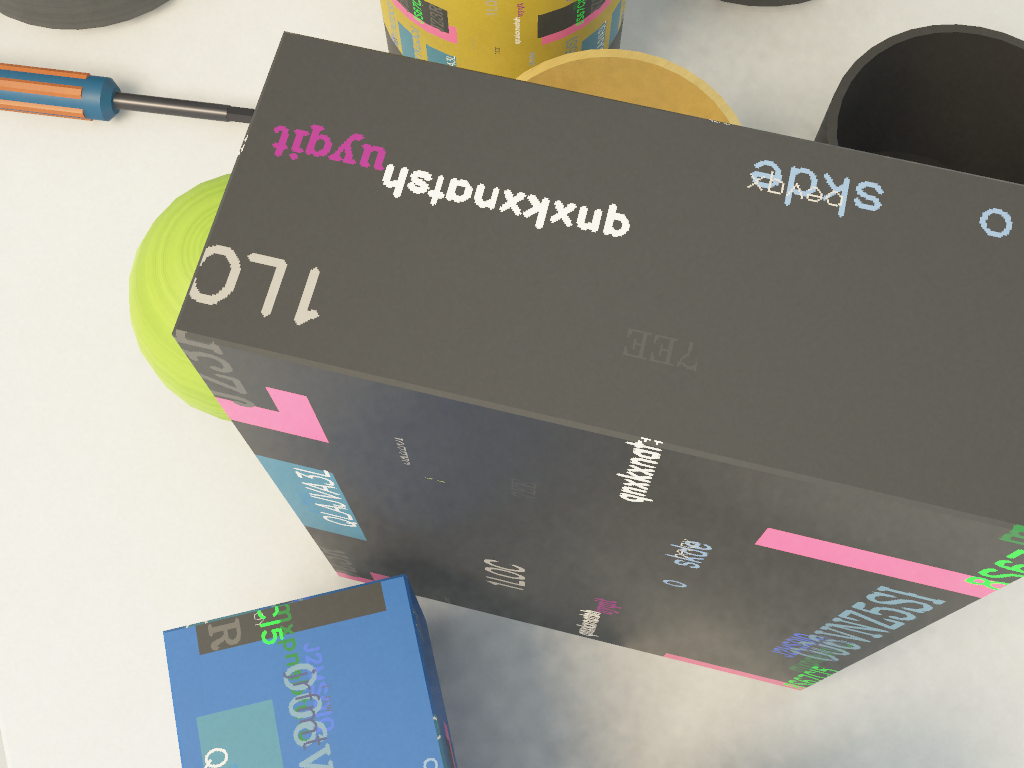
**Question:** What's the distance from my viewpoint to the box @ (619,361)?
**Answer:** approximately 207 millimeters

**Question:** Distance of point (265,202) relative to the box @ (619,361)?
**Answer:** approximately 69 millimeters

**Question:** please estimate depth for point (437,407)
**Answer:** approximately 211 millimeters

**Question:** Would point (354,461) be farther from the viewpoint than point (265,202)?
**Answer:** yes

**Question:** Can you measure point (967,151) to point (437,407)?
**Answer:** approximately 303 millimeters

